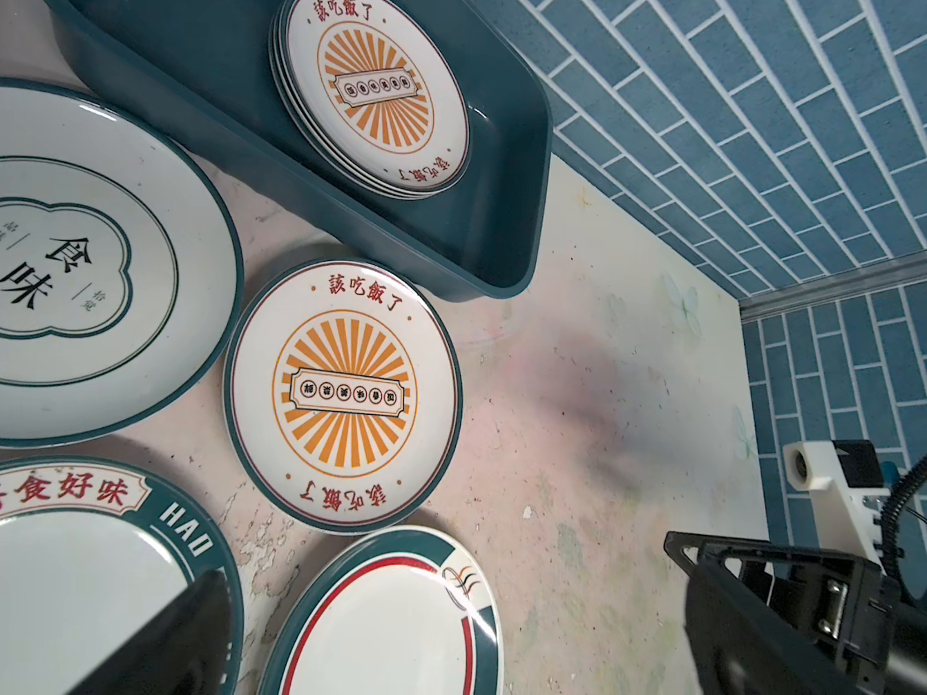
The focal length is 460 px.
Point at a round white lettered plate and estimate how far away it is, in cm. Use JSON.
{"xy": [25, 293], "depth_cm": 24.1}
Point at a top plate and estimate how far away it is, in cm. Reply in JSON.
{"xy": [374, 81], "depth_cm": 38.8}
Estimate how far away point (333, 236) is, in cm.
36.3
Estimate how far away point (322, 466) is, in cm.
31.8
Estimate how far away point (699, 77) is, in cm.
50.4
